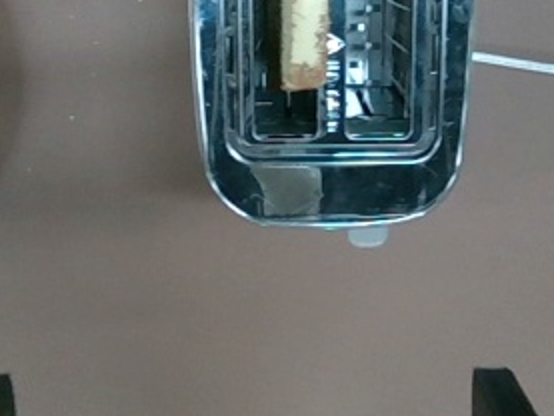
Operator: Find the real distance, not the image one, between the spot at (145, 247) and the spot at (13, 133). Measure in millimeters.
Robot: ~141 mm.
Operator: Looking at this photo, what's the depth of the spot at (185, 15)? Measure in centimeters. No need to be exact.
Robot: ~59 cm.
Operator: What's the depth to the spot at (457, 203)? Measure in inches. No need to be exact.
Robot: ~25 in.
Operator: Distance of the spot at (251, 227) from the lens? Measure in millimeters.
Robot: ~645 mm.
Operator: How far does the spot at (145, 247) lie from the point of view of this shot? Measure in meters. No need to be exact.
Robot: ~0.65 m.
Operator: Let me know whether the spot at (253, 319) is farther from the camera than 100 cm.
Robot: No.
